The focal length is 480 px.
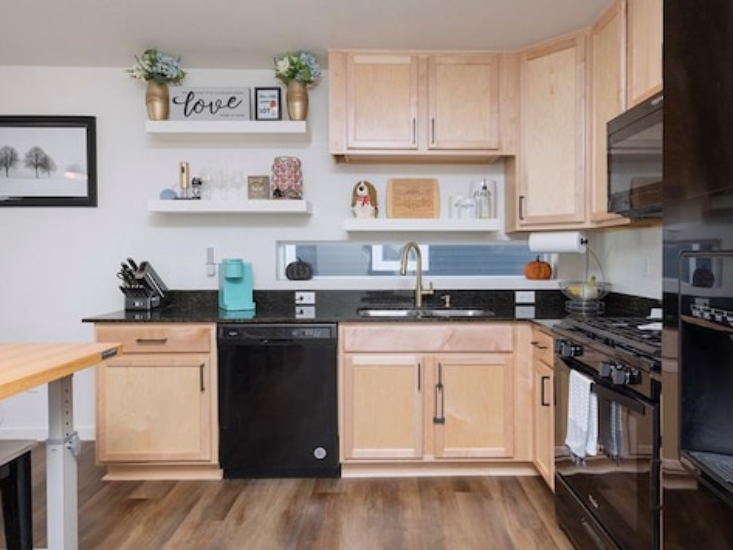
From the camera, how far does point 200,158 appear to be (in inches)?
124

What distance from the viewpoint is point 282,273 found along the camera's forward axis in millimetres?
3213

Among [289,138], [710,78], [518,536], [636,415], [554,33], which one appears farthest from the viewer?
[289,138]

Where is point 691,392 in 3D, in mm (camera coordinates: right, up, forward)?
(586, -211, 881)

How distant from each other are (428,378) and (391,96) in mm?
1639

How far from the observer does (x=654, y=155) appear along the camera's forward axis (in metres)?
1.79

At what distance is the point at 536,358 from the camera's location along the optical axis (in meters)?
2.54

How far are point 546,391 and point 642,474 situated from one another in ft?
2.98

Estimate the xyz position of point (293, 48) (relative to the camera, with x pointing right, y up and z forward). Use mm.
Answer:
(-432, 1339, 2794)

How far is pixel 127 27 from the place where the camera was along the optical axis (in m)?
2.53

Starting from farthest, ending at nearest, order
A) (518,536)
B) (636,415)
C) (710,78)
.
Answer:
(518,536) > (636,415) > (710,78)

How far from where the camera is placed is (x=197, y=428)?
2.60 m

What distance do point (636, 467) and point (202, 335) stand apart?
205cm

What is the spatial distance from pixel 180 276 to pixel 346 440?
1537mm

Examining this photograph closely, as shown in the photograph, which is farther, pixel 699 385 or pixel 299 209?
pixel 299 209

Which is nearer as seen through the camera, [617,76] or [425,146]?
[617,76]

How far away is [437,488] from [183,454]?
1.38 meters

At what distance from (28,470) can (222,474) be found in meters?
1.26

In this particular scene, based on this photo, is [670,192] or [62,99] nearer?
[670,192]

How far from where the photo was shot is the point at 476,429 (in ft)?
8.64

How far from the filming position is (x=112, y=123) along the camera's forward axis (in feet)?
10.2

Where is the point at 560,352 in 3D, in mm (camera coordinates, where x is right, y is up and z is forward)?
(859, -342, 2156)

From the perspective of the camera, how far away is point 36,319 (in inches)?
124
